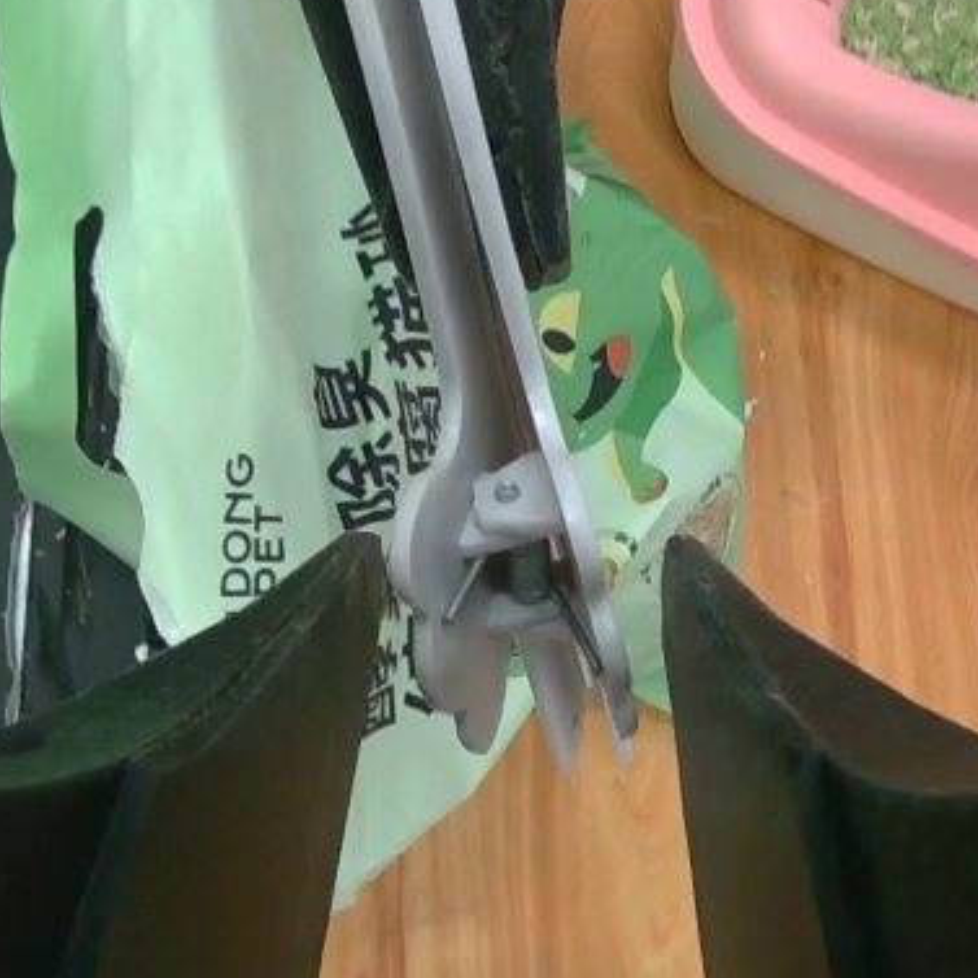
the light green printed bag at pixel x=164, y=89 side relative to gripper (left/right): Left.
fingers to the light green printed bag forward along the tool axis: 5.2 inches.
